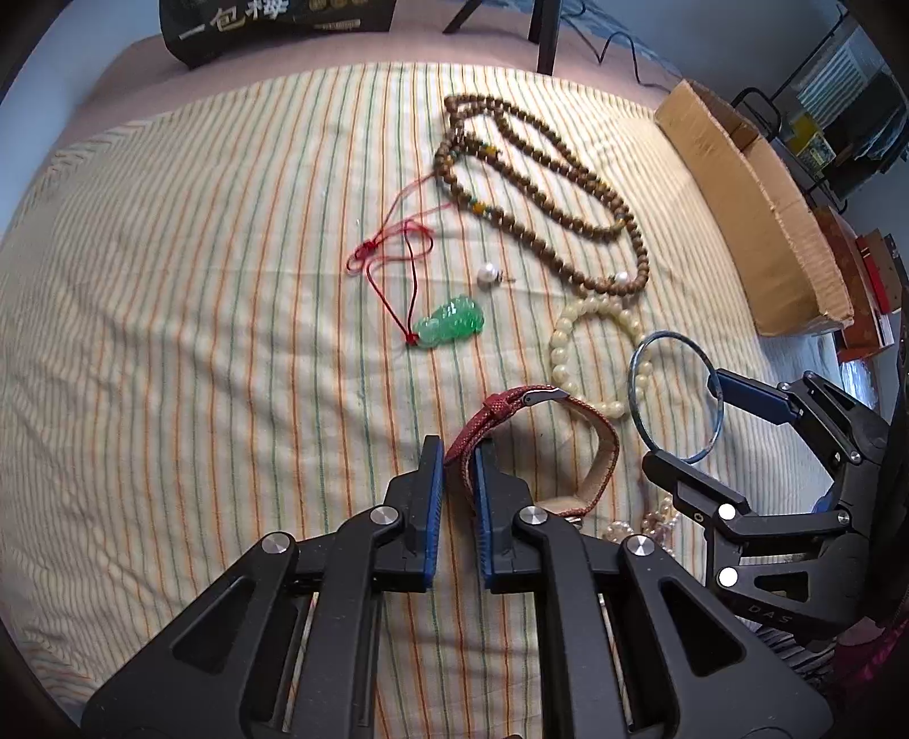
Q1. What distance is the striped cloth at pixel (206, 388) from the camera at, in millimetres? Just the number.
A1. 118

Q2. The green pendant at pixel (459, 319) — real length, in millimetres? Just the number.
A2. 30

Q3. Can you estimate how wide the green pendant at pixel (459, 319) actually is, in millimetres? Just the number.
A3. 16

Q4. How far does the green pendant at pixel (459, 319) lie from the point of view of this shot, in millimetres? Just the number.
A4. 146

